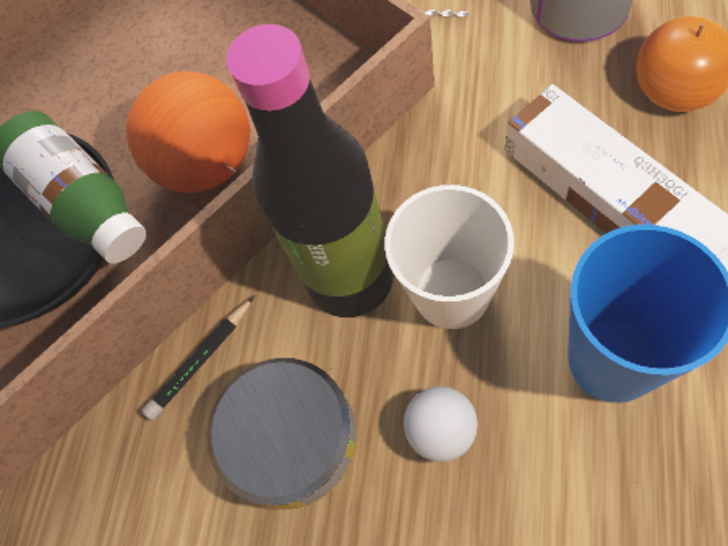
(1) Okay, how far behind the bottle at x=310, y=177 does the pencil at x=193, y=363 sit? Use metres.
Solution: by 0.140 metres
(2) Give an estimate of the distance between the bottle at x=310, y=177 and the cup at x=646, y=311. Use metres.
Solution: Estimated: 0.225 metres.
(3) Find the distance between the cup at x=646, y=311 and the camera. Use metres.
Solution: About 0.436 metres.
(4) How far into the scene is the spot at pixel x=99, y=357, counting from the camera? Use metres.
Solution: Roughly 0.457 metres.
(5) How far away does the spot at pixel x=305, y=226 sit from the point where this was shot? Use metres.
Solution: Approximately 0.363 metres.
